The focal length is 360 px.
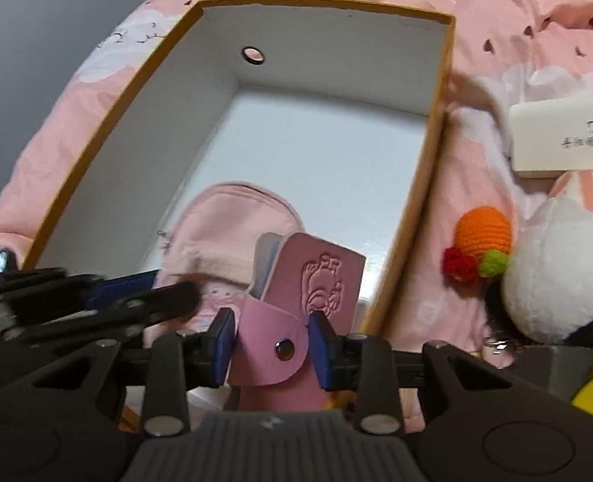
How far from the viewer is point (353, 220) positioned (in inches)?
10.06

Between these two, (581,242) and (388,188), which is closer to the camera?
(581,242)

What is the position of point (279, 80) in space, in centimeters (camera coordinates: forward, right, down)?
(28.9, -1.4, -13.8)

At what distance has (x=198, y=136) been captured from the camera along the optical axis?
0.981ft

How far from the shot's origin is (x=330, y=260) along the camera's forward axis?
0.469 ft

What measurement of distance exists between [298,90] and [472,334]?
23.7 centimetres

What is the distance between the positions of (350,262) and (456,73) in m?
0.174

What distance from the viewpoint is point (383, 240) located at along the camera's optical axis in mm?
246

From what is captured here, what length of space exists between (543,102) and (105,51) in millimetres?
460

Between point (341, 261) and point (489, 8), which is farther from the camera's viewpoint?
point (489, 8)

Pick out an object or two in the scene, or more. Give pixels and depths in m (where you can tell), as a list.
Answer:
- pink snap-button card holder (314,284): 0.138 m
- white rabbit plush (565,255): 0.141 m
- pouch (230,220)

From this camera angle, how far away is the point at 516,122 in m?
0.204

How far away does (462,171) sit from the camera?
0.226 metres

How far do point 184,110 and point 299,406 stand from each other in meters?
0.243

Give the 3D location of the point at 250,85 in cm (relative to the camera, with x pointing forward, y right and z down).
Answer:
(30.9, -4.1, -14.2)

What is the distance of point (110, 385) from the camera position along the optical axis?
0.068 metres

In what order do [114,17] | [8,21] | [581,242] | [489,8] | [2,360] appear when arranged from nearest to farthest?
[2,360] < [581,242] < [489,8] < [8,21] < [114,17]

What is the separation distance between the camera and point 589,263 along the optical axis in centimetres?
13.0
